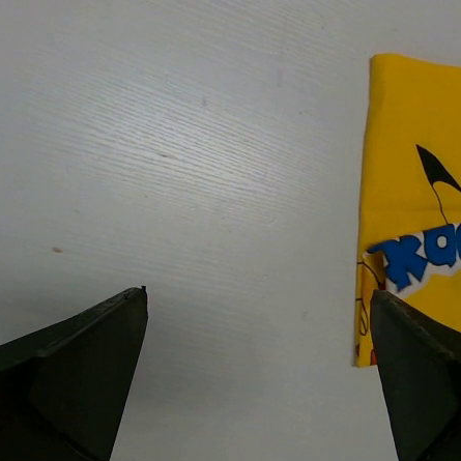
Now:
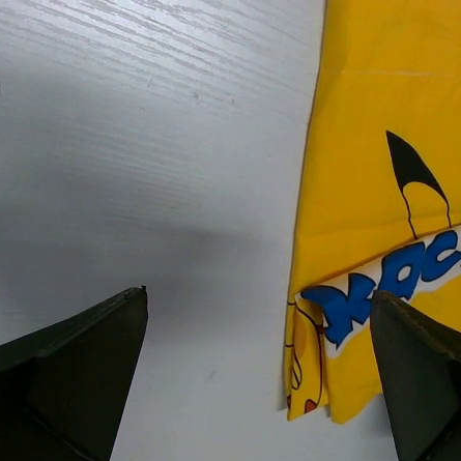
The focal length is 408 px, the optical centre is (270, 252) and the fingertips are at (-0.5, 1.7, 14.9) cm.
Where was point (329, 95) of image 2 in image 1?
[375, 118]
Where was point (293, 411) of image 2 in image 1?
[361, 359]
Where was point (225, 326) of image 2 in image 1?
[312, 273]
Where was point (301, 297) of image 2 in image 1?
[368, 253]
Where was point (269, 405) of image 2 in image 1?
[344, 354]
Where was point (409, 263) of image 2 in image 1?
[444, 235]
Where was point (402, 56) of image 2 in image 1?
[421, 98]
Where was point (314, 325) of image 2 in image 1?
[377, 280]
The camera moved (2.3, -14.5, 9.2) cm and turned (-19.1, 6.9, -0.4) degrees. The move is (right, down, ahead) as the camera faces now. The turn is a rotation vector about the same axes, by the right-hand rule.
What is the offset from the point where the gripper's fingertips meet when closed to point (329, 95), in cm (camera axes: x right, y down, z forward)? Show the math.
Match in image 1: (375, 118)
Lens distortion: small
With the camera's turn undone = (375, 118) rotated by (19.1, -6.9, 0.4) degrees = (340, -51)
Shift in y = -51 - 95 = -146 px
Pixels from centre = -51 - 252 = -303 px
Depth = (focal length · move down - pixels from centre · move ahead) / shift = (408 · (-14.5) - (-303) · 9.2) / (-146) = (-5916 - (-2787.6)) / (-146) = -3128.4 / (-146) = 21.4 cm
Right of the camera = (x - centre x) · depth / focal length = (329 - 270) · 21.4 / 408 = 3.1 cm
Down from the camera = (y - centre y) · depth / focal length = (95 - 252) · 21.4 / 408 = -8.2 cm
Offset = (right, down, depth) - fingertips = (3.1, -8.2, 21.4) - (-0.5, 1.7, 14.9) = (3.6, -9.9, 6.5) cm
Is that point where the fingertips would close? no
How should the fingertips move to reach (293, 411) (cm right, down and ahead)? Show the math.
Match in image 1: (361, 359)
Lens distortion: small
With the camera's turn undone = (361, 359) rotated by (19.1, -6.9, 0.4) degrees = (308, 220)
Shift in y = 220 - 411 = -191 px
Pixels from centre = 220 - 252 = -32 px
Depth = (focal length · move down - pixels from centre · move ahead) / shift = (408 · (-14.5) - (-32) · 9.2) / (-191) = (-5916 - (-294.4)) / (-191) = -5621.6 / (-191) = 29.4 cm
Right of the camera = (x - centre x) · depth / focal length = (293 - 270) · 29.4 / 408 = 1.7 cm
Down from the camera = (y - centre y) · depth / focal length = (411 - 252) · 29.4 / 408 = 11.5 cm
Offset = (right, down, depth) - fingertips = (1.7, 11.5, 29.4) - (-0.5, 1.7, 14.9) = (2.2, 9.8, 14.5) cm
Is that point where the fingertips would close? no
